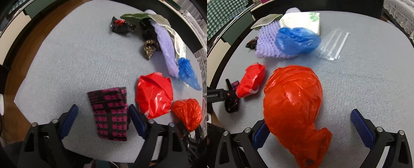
the grey cloth table at (373, 80) depth (from camera) ... 125 millimetres.
viewer distance to pixel (247, 117) ... 142 millimetres.
distance camera to pixel (386, 120) ... 93 millimetres.
pixel (290, 18) vs pixel (379, 56) farther ... Pixel (290, 18).
further back: pixel (269, 91) or pixel (321, 58) ... Pixel (321, 58).
pixel (318, 159) depth ... 82 millimetres.
